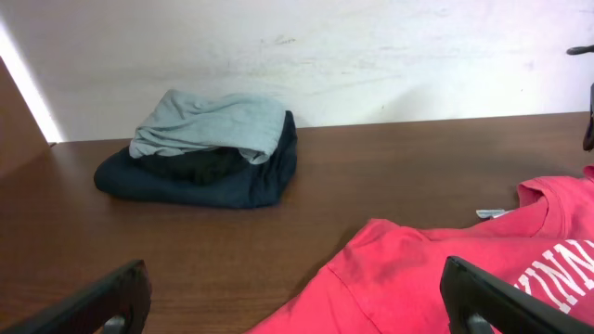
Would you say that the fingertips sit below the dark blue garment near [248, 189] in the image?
Yes
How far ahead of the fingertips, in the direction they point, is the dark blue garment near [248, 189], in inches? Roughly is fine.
11in
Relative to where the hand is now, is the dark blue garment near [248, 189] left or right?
Left
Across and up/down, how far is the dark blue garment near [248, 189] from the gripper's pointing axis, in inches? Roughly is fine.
Left: 3in, then down: 5in
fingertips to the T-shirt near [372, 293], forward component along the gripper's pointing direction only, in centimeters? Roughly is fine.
12cm
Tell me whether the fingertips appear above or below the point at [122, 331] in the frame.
Above
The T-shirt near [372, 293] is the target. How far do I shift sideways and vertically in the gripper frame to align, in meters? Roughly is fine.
Right: 0.07m, then down: 0.14m
